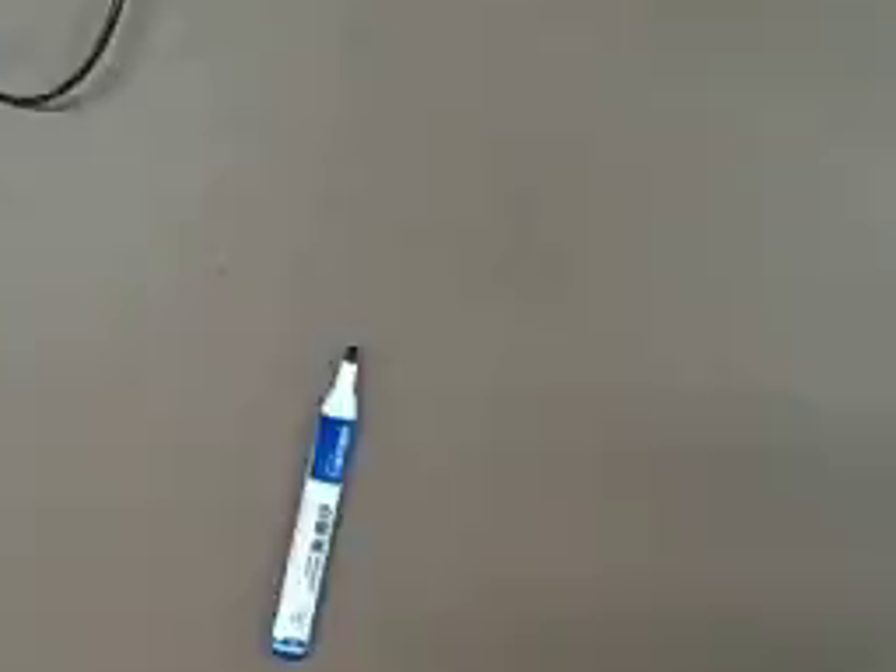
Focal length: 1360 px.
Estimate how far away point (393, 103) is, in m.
0.566
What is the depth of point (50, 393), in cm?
58.6
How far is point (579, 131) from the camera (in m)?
0.564
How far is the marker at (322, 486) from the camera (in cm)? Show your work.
True size ≈ 13.6 cm
Endpoints: (287, 659), (352, 347)
Size in pixels = √((352 − 287)² + (659 − 347)²) = 319 px
Distance = focal length × true size / size in pixels = 1360 × 13.6 / 319 = 58.0 cm
